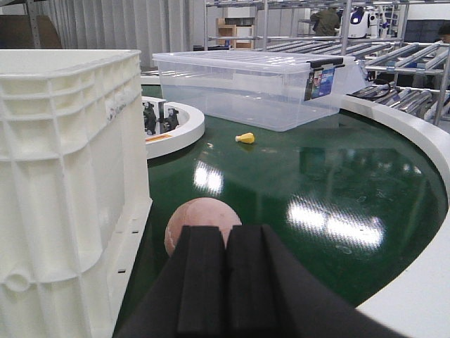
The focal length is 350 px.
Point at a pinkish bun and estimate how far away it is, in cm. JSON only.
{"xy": [200, 218], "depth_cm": 34.9}
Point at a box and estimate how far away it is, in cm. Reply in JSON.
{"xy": [67, 184], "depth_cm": 22.6}
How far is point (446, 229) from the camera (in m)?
0.405
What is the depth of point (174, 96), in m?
1.237
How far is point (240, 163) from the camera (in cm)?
70.2
